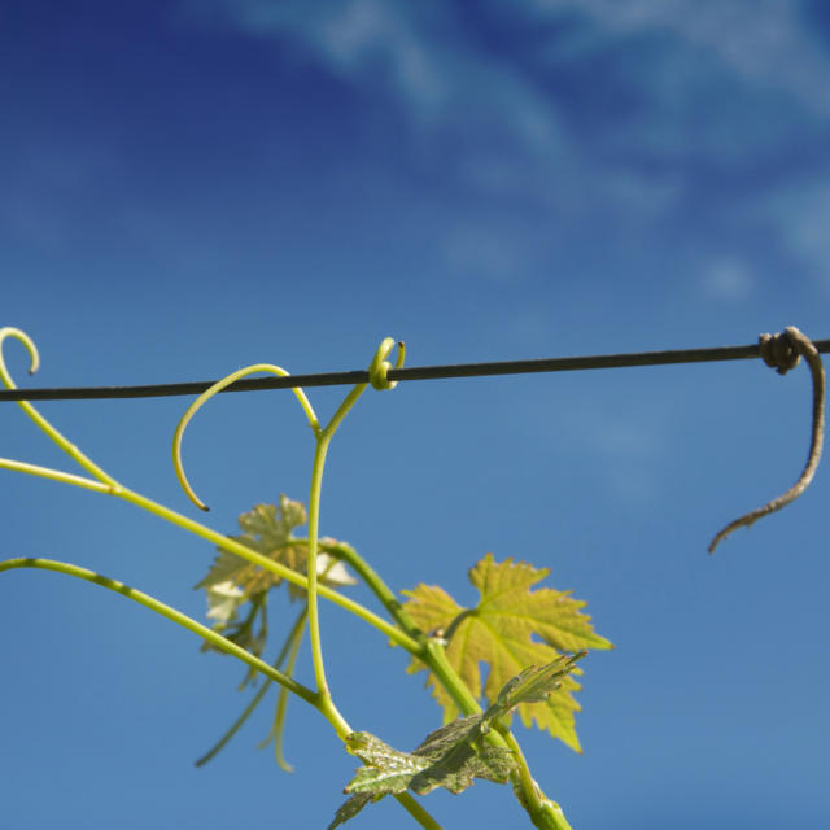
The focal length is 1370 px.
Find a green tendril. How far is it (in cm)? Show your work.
Location: (212, 394)
Edges: (173, 461), (288, 372)
Size in the image = √((288 − 173)² + (461 − 372)²) = 145 px
Actual size ≈ 3.5 cm
Depth = focal length × actual size / size in the image = 1370 × 3.5 / 145 = 33.1 cm
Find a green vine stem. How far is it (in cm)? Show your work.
Location: (457, 690)
Edges: (343, 542), (563, 828)
Size in the image = √((563 − 343)² + (828 − 542)²) = 361 px
Actual size ≈ 10.0 cm
Depth = focal length × actual size / size in the image = 1370 × 10.0 / 361 = 38.0 cm
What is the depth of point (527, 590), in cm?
43.8
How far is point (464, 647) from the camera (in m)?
0.451
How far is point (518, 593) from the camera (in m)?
0.439
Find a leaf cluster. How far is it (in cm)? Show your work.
Location: (448, 748)
Edges: (328, 829), (582, 655)
Size in the image = √((582 − 328)² + (829 − 655)²) = 308 px
Actual size ≈ 7.0 cm
Depth = focal length × actual size / size in the image = 1370 × 7.0 / 308 = 31.1 cm
